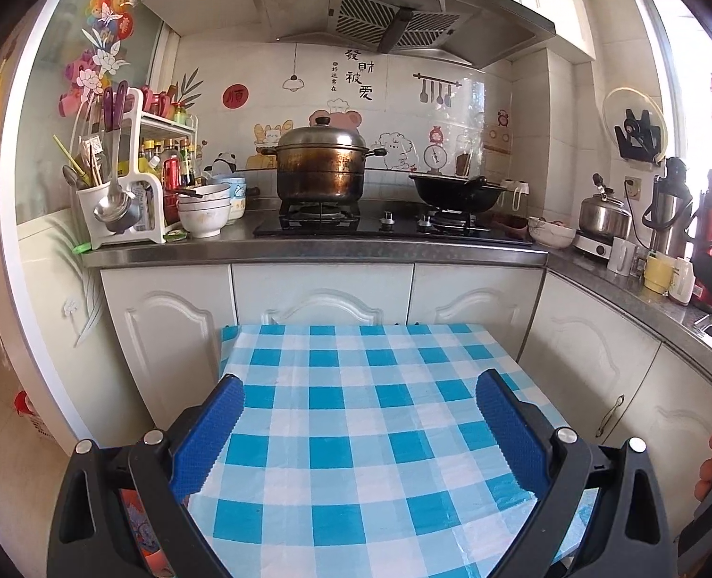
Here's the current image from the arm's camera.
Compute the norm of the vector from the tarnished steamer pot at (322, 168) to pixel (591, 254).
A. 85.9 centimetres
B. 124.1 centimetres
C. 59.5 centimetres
A
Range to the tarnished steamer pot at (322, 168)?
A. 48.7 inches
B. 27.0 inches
B
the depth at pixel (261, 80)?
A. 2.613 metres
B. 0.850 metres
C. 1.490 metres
B
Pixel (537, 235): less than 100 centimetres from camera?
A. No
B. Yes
B
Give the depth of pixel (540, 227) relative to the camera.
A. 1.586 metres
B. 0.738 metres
B
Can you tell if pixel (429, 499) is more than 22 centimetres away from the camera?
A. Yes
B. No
A
